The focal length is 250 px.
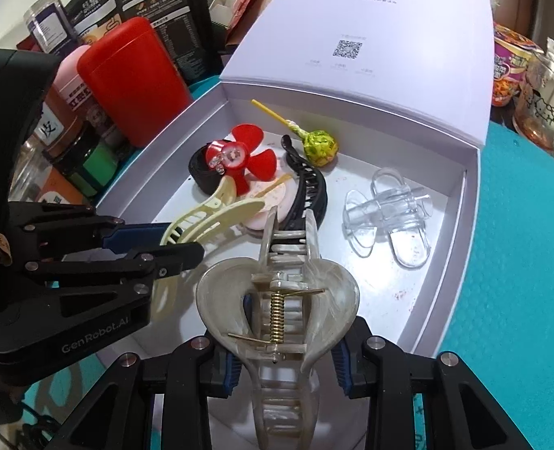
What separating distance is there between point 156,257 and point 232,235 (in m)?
0.065

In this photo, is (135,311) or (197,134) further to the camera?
(197,134)

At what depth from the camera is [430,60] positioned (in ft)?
0.399

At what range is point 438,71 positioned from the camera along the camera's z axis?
0.392ft

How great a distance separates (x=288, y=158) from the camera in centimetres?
18.8

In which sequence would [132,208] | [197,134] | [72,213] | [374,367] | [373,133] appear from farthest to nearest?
[197,134], [132,208], [373,133], [72,213], [374,367]

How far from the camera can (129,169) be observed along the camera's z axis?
0.548ft

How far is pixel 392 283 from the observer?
139mm

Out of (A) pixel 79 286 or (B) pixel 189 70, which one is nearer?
(A) pixel 79 286

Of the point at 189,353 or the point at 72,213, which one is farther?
the point at 72,213

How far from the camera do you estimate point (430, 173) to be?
152mm

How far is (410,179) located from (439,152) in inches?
1.50

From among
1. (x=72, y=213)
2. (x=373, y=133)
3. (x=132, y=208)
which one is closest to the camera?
(x=72, y=213)

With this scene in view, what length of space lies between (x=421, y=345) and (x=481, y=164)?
17.0cm

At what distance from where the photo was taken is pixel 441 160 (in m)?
0.137

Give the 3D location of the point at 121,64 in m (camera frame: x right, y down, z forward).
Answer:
(-0.160, -0.164, 0.179)

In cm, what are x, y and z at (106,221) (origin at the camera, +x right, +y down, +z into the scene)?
(-10.7, -0.3, 13.0)

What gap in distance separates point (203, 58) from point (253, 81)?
16.9cm

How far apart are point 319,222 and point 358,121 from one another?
0.077 meters

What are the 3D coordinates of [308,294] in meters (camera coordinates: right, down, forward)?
(0.010, 0.023, 0.080)

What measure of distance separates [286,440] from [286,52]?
0.813 feet

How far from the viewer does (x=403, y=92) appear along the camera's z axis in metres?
0.131

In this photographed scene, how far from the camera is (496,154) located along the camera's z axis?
0.156m
